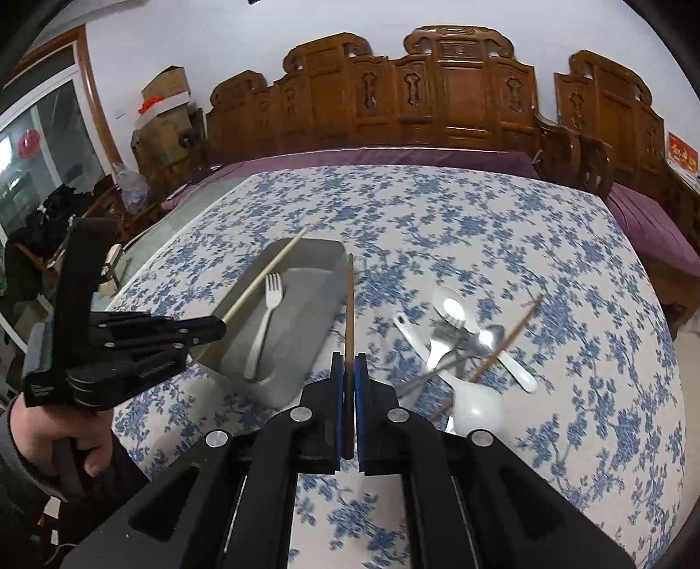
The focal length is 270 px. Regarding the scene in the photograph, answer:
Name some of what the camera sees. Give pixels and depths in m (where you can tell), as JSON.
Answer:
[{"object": "dark brown chopstick", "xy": [349, 306]}, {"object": "tray", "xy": [323, 306], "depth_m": 0.288}]

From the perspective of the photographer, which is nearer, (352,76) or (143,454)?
(143,454)

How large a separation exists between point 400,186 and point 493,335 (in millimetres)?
422

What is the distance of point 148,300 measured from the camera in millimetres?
439

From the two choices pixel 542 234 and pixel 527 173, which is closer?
pixel 542 234

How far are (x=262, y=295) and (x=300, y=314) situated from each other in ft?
0.445

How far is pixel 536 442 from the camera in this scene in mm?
171

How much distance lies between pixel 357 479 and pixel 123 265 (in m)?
0.813

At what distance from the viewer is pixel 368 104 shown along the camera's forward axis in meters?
1.107

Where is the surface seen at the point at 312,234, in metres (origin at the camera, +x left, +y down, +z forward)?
(0.064, -0.108, 0.467)

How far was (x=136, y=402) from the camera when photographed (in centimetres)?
27.2

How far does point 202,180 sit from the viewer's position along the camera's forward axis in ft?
4.838

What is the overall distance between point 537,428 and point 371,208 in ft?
1.470

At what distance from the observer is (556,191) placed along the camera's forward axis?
45.7 centimetres

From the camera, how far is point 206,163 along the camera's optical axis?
169.3 cm

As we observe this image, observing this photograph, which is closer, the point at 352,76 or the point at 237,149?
the point at 352,76

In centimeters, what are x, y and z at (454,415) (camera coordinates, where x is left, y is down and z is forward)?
(-9.1, 10.3, 20.3)

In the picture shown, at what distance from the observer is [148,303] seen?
16.95 inches
